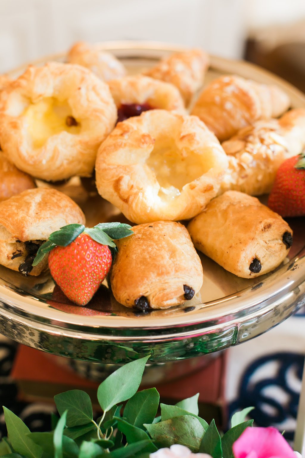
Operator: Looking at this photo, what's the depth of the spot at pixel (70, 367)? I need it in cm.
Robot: About 48.9 centimeters
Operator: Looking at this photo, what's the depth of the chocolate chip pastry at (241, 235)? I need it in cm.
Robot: About 36.9 centimeters
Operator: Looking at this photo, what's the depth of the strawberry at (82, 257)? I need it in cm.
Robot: About 33.7 centimeters
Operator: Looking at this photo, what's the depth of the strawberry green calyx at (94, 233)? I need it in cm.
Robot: About 34.4 centimeters
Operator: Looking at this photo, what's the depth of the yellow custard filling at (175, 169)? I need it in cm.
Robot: About 40.3 centimeters
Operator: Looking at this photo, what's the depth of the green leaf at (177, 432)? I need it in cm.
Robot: About 32.3 centimeters
